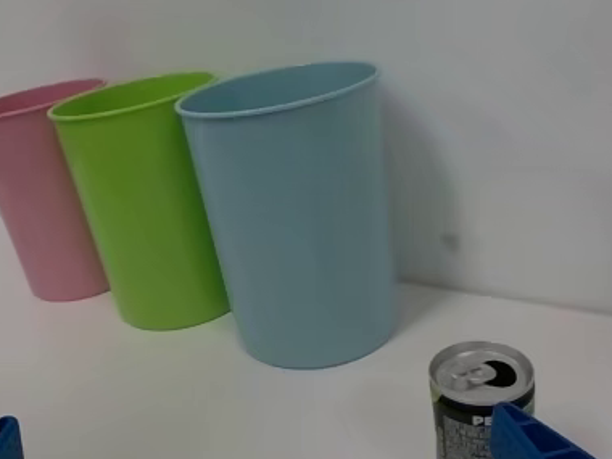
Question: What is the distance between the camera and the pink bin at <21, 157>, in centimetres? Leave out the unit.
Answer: 65.4

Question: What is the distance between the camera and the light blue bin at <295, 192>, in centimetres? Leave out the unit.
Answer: 47.0

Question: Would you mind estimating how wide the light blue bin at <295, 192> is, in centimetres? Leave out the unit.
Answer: 14.3

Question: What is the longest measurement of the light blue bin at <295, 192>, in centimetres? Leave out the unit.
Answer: 26.5

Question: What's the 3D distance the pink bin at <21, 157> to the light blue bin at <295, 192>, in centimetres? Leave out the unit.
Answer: 33.2

